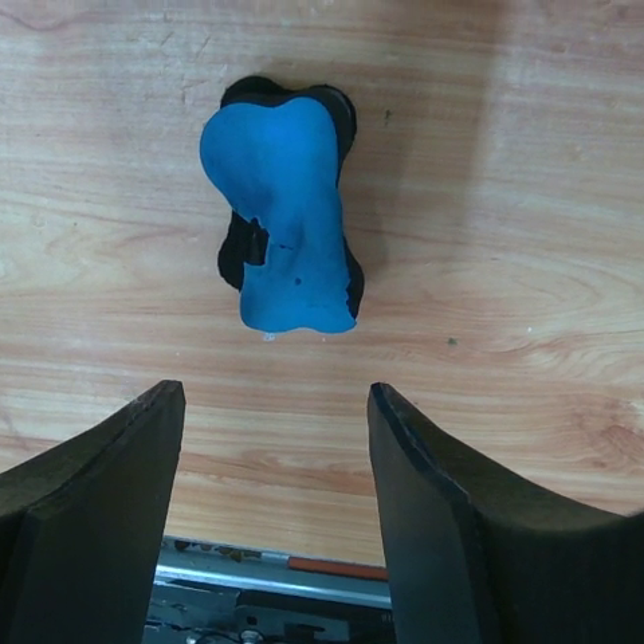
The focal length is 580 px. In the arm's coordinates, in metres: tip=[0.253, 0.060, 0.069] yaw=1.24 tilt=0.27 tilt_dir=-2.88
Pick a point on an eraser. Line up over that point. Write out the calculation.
Eraser: at (285, 235)
Spot straight below the gripper: (296, 314)
Error right in the picture ≈ -0.003 m
Error up in the picture ≈ 0.028 m
Picture right, in the arm's axes = (cos(yaw), sin(yaw)) = (cos(1.24), sin(1.24)) = (0.325, 0.946)
Picture up, in the arm's axes = (-sin(yaw), cos(yaw)) = (-0.946, 0.325)
Move = error right × picture right + error up × picture up = -0.003 × (0.325, 0.946) + 0.028 × (-0.946, 0.325) = (-0.027, 0.006) m
Goal = tip + move = (0.253, 0.060) + (-0.027, 0.006) = (0.226, 0.066) m
Distance to move = √((-0.027)² + 0.006²) = 0.028 m
Already lined up (within 0.02 m)? 0.028 ≥ 0.02, so no
